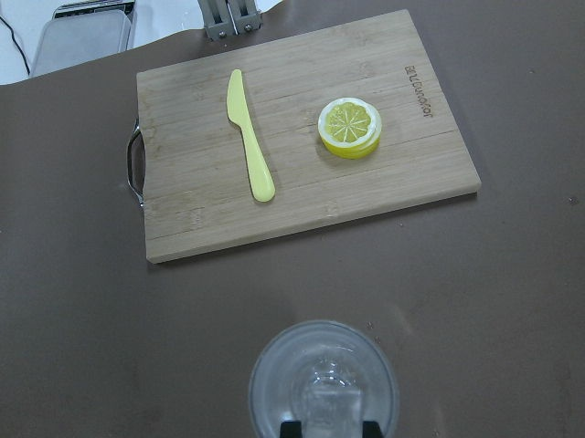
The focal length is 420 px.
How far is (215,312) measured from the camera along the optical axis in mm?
399

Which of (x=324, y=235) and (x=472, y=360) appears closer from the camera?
(x=472, y=360)

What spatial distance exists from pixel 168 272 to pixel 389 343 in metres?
0.221

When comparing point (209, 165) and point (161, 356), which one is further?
point (209, 165)

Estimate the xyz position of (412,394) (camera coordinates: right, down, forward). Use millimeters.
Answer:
(99, 148, 352)

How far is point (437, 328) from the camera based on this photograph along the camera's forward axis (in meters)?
0.370

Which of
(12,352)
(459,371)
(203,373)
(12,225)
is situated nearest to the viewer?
(459,371)

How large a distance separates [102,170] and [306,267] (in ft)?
0.852

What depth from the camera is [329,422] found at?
187 millimetres

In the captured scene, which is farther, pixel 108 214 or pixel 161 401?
pixel 108 214

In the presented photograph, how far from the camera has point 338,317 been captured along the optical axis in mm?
384

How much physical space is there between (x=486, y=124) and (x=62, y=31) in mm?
653

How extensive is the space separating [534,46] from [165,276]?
47.2 cm

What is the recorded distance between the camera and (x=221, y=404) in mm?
367

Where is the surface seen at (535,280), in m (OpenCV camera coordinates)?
(0.215, 0.056, 0.375)

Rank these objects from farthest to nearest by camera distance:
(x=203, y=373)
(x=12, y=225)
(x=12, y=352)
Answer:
1. (x=12, y=225)
2. (x=12, y=352)
3. (x=203, y=373)

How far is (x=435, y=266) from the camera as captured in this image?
39.1 centimetres

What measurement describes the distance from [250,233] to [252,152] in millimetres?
86

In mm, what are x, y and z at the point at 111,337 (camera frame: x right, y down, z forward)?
(-174, 114, 402)

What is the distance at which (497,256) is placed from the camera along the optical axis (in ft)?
1.271

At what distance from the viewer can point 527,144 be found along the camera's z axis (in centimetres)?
42.7

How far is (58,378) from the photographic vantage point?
0.393 m

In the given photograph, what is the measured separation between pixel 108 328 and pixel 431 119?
38.2cm
